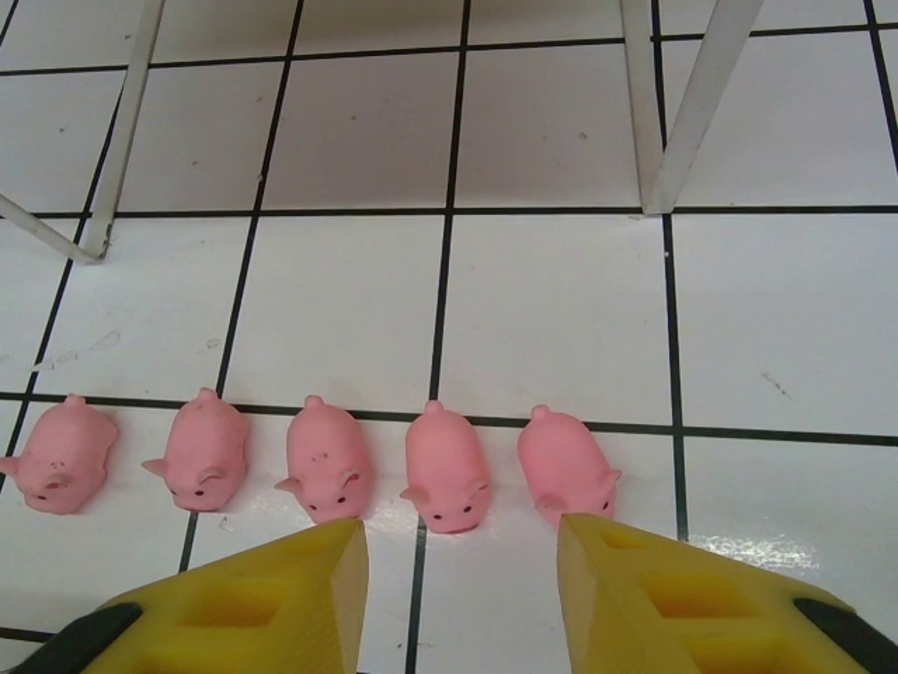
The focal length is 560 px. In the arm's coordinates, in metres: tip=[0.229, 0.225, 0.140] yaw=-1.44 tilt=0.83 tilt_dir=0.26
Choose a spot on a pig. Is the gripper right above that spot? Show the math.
Pig: at (451, 494)
Going straight down, the gripper lands at: (510, 549)
Offset right in the picture ≈ -0.019 m
Offset up in the picture ≈ 0.019 m
Picture right, in the arm's axes = (cos(yaw), sin(yaw)) = (cos(-1.44), sin(-1.44)) = (0.130, -0.991)
Picture up, in the arm's axes = (-sin(yaw), cos(yaw)) = (0.991, 0.130)
Move = offset right * picture right + offset up * picture up = -0.019 * (0.130, -0.991) + 0.019 * (0.991, 0.130) = (0.016, 0.021) m
Goal = tip + move = (0.229, 0.225) + (0.016, 0.021) = (0.245, 0.246) m
Distance to move = sqrt(0.016^2 + 0.021^2) = 0.026 m
Lined up (within 0.02 m)? 0.026 >= 0.02, so no
